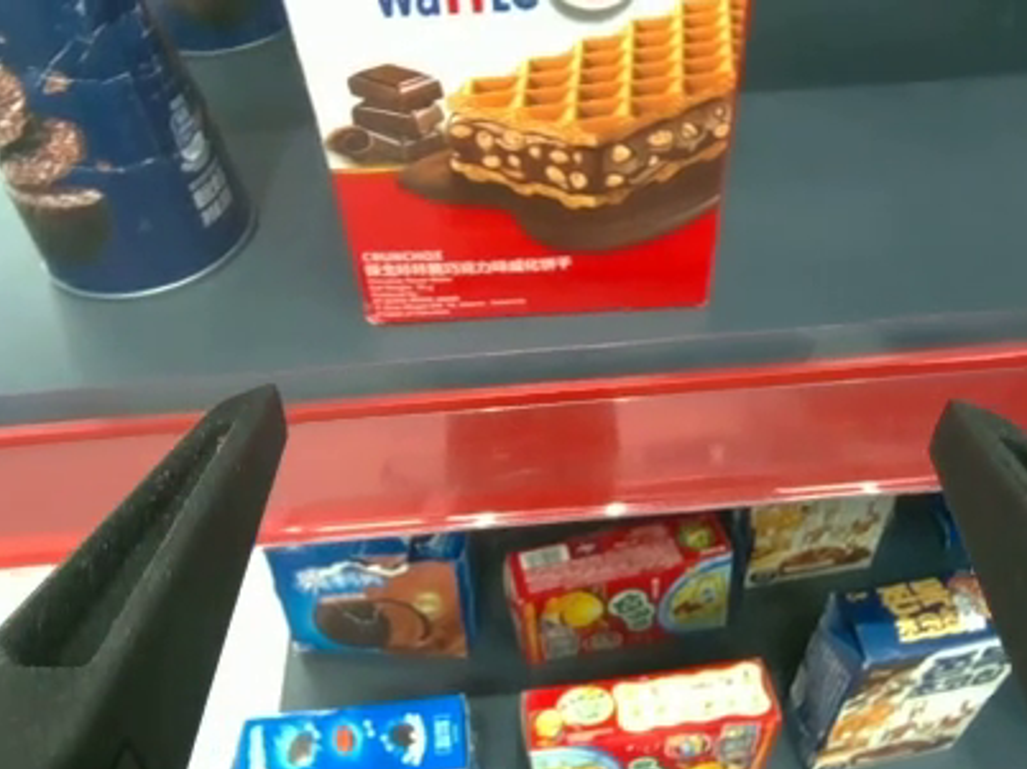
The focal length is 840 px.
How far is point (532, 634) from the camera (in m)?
0.56
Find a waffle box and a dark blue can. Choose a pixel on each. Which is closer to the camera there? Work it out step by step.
Waffle box: pixel (535, 141), depth ≈ 19.3 cm
Dark blue can: pixel (106, 141), depth ≈ 21.6 cm
Compare the depths: 19.3 < 21.6
Answer: waffle box
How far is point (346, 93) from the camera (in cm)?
18.3
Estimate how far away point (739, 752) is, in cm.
49.8
